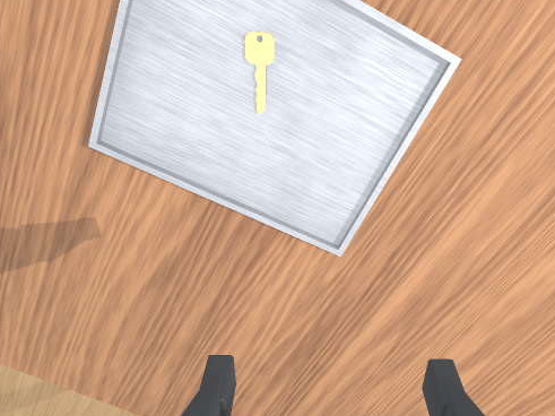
Would the gripper have to move left or right to meet the key at (x=260, y=59)?
Left.
how far from the tray at (x=310, y=121) are the gripper tips right now
(in centimeters)
22.2 cm.
What's the approach distance from the fingertips to the key at (x=260, y=59) (centimeters)?
21.9 cm.
